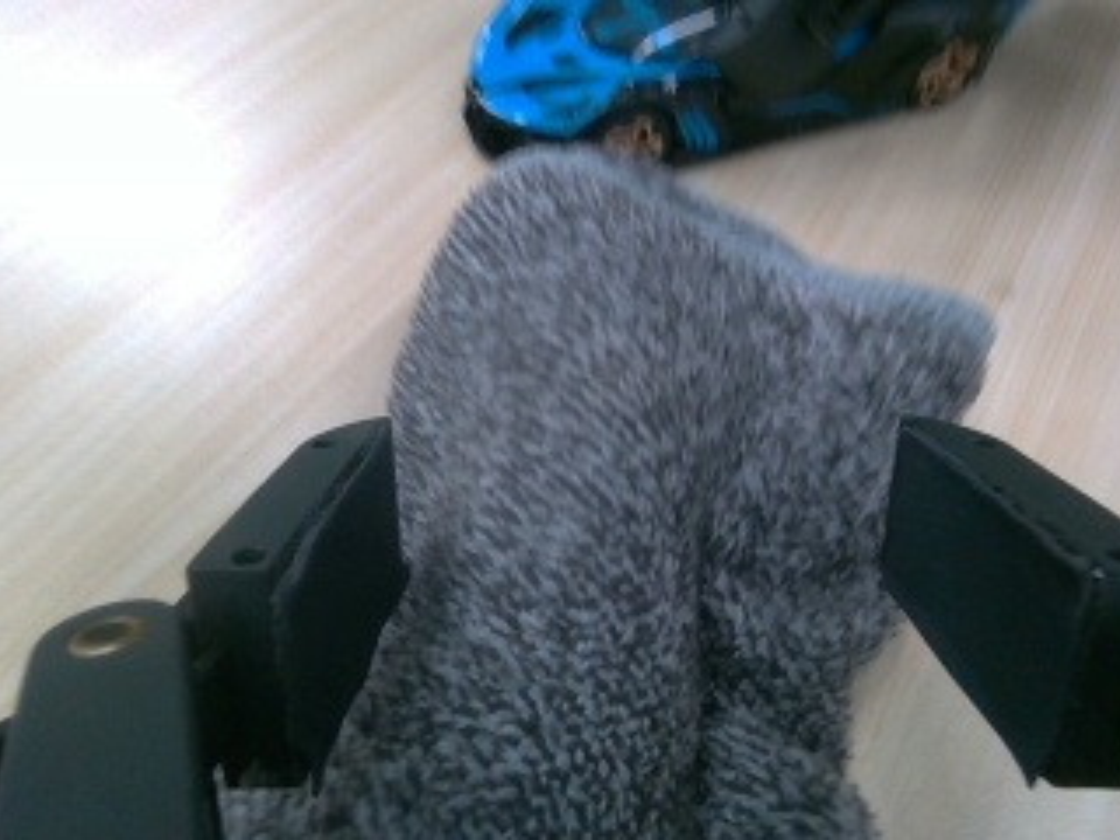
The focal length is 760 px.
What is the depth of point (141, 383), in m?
0.163
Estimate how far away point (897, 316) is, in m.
0.124
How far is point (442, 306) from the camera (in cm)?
13.4
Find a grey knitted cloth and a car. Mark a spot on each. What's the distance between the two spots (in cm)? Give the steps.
Grey knitted cloth: at (656, 386), depth ≈ 10.7 cm
Car: at (673, 78), depth ≈ 17.7 cm
Difference in the image plane ≈ 7.6 cm
Depth difference = 17.7 - 10.7 = 7.0 cm
Distance = sqrt(difference in the image plane^2 + depth difference^2) = sqrt(7.6^2 + 7.0^2) = 10.3 cm
